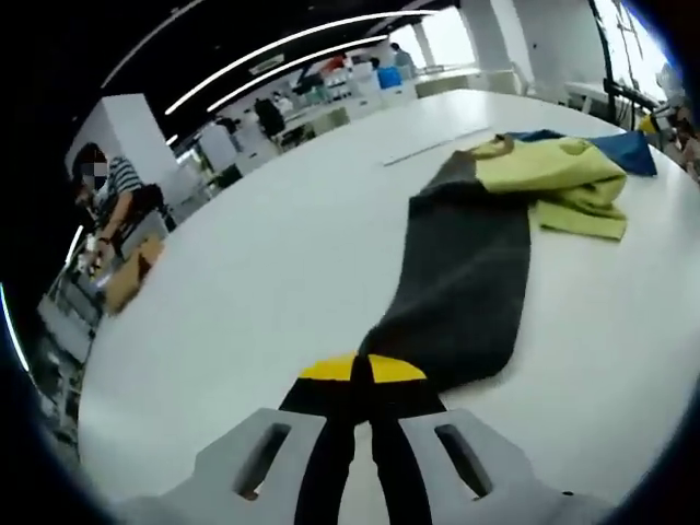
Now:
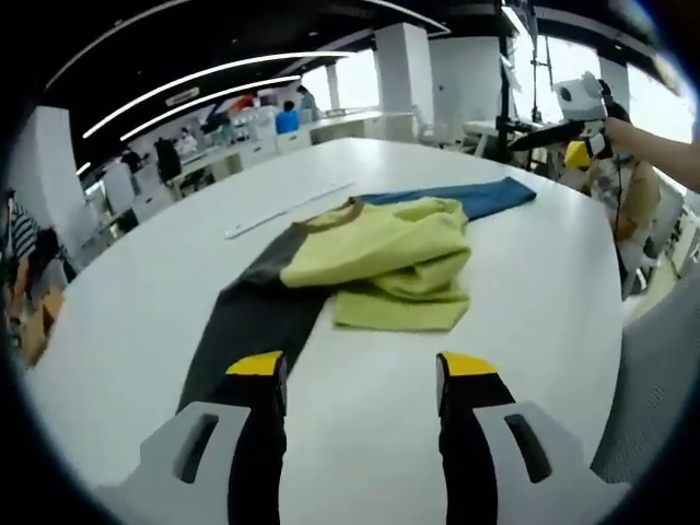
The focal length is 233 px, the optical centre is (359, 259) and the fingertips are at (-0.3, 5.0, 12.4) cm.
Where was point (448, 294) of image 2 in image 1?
[612, 212]
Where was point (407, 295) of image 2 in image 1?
[589, 208]
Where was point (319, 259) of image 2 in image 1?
[513, 173]
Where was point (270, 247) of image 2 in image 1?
[443, 169]
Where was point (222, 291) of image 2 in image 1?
[415, 198]
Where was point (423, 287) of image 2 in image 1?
[602, 200]
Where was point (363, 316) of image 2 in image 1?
[561, 221]
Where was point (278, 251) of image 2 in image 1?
[453, 171]
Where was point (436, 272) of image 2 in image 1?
[609, 190]
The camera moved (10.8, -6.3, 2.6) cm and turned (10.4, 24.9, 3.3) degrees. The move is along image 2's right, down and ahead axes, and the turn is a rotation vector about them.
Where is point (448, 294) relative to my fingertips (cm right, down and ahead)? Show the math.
Match in image 1: (612, 212)
Lens distortion: too large to triangulate
Depth ≈ 22.1 cm
Right of the camera ≈ 8.9 cm
Down from the camera ≈ 3.6 cm
Offset = (right, down, depth) - fingertips = (8.9, 3.6, 22.1) - (-0.3, 5.0, 12.4) = (9.2, -1.4, 9.7) cm
Would the fingertips close on that exact spot? no
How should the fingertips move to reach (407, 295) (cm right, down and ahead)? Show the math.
Match in image 1: (589, 208)
Lens distortion: too large to triangulate
Depth ≈ 22.0 cm
Right of the camera = (x - centre x) · depth / focal length = (407 - 359) · 22.0 / 233 = 4.5 cm
Down from the camera = (y - centre y) · depth / focal length = (295 - 259) · 22.0 / 233 = 3.4 cm
Offset = (right, down, depth) - fingertips = (4.5, 3.4, 22.0) - (-0.3, 5.0, 12.4) = (4.8, -1.6, 9.6) cm
Would the fingertips close on that exact spot? no
